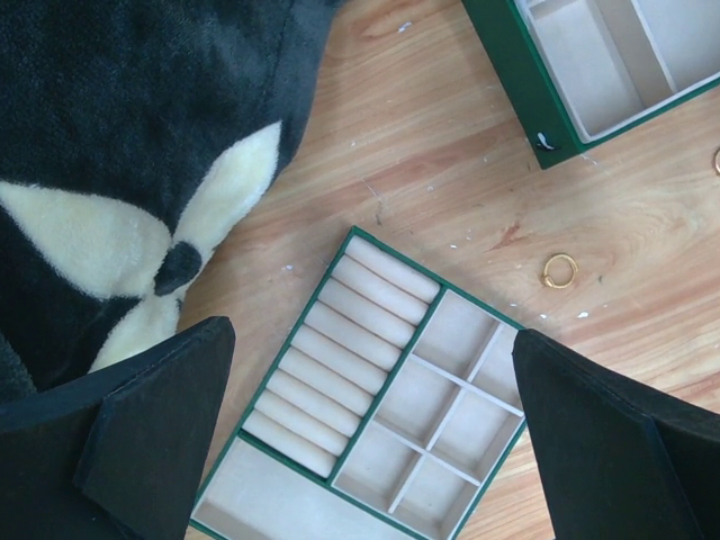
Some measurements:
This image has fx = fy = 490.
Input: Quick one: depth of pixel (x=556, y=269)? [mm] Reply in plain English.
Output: Pixel (x=556, y=269) sits 313 mm from the camera.
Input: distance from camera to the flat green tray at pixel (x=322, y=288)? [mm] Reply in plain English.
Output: The range from the camera to the flat green tray at pixel (x=322, y=288) is 298 mm.
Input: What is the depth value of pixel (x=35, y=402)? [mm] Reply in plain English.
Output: The z-distance from the camera to pixel (x=35, y=402) is 84 mm.
